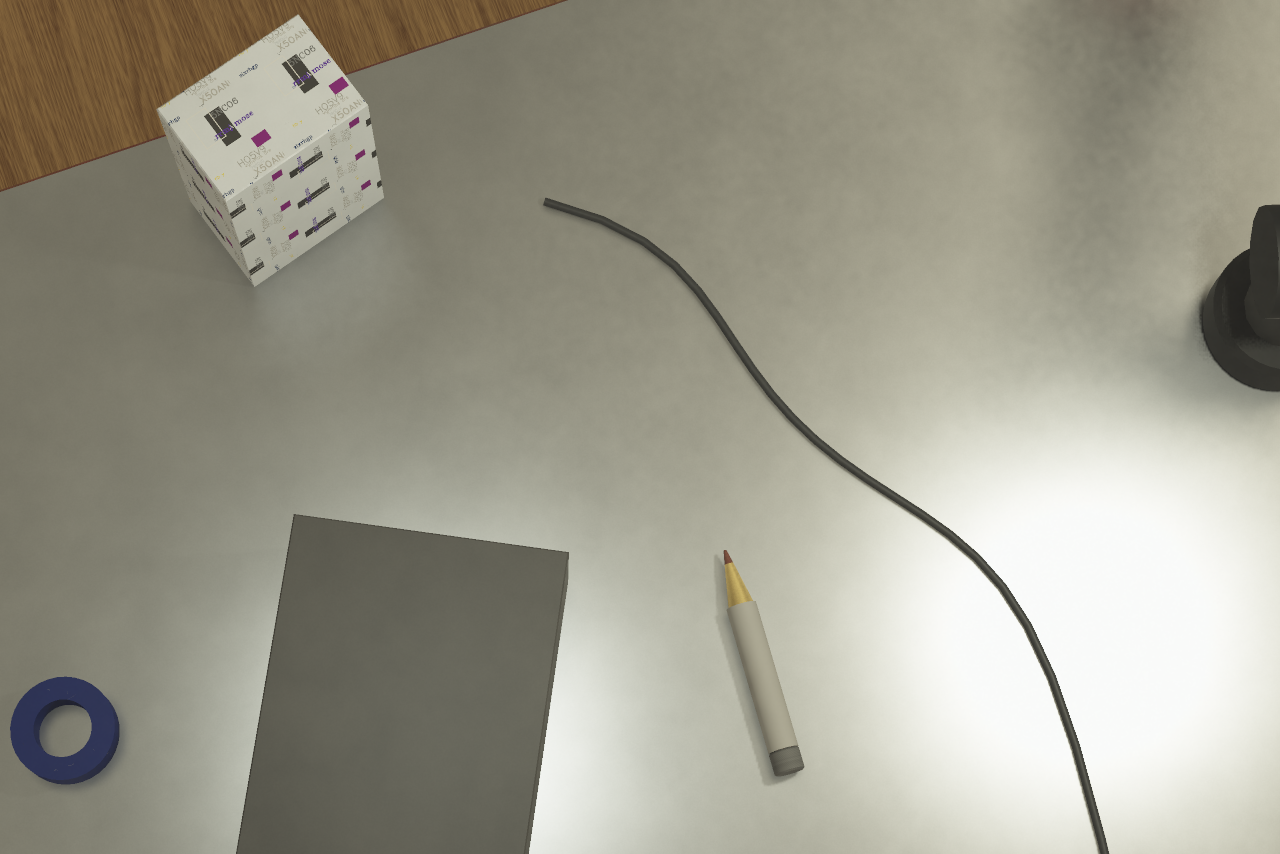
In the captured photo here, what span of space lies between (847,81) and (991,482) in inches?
10.15

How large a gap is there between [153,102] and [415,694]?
116.5cm

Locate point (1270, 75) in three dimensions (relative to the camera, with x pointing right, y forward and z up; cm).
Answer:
(37.8, 172.9, 21.1)

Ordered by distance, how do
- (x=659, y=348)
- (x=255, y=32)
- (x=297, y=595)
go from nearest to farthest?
(x=297, y=595) < (x=659, y=348) < (x=255, y=32)

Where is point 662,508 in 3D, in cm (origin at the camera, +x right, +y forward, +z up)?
(1.3, 165.1, -4.7)

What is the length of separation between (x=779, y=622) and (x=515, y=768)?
0.194 m

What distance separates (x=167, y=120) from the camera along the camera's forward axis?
1540 mm

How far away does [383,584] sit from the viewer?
155.2 centimetres

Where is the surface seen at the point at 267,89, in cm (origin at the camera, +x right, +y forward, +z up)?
(-20.0, 154.6, 18.1)

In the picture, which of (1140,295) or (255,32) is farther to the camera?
(255,32)

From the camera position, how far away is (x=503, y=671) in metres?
1.542

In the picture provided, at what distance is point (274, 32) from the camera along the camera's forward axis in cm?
155.5

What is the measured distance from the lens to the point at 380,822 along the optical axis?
151.9 centimetres

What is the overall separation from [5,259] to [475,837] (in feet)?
1.480

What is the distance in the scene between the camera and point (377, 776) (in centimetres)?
152.6

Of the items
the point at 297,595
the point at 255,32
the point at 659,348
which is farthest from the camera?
the point at 255,32

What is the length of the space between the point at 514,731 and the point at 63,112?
1.210 metres

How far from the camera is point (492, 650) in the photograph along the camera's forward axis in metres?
1.544

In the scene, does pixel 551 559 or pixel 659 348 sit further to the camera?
pixel 659 348

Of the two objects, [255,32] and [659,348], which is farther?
[255,32]

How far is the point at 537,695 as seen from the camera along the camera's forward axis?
1539 millimetres

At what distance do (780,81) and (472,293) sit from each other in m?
0.226

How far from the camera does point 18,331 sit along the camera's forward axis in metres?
1.667
